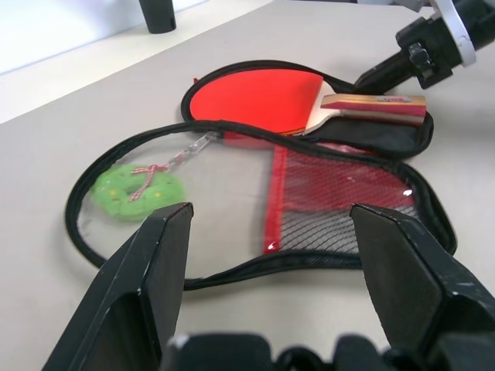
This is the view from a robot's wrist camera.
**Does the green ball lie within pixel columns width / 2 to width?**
no

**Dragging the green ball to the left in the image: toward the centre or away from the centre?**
away from the centre

